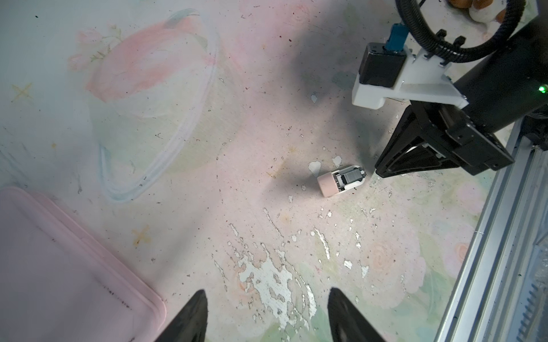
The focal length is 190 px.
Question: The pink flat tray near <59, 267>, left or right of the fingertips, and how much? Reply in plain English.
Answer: Best guess: 198 mm to the left.

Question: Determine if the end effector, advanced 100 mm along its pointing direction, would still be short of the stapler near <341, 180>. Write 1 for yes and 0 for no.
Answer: 1

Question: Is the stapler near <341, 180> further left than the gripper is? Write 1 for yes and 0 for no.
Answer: 0

